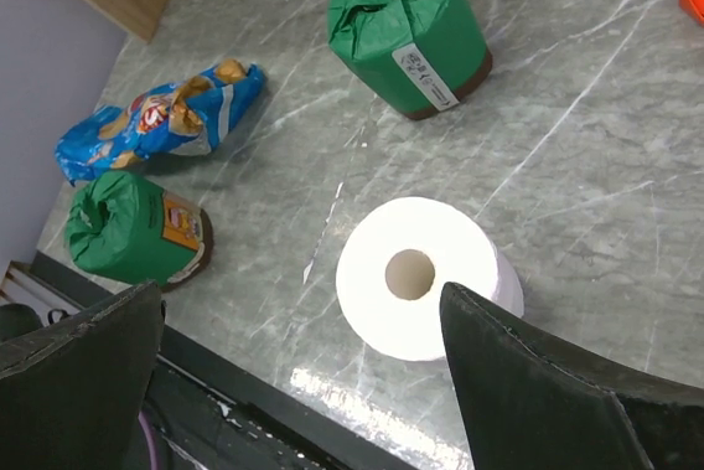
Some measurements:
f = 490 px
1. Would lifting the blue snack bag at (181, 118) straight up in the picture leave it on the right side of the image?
no
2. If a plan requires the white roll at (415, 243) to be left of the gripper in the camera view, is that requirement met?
no
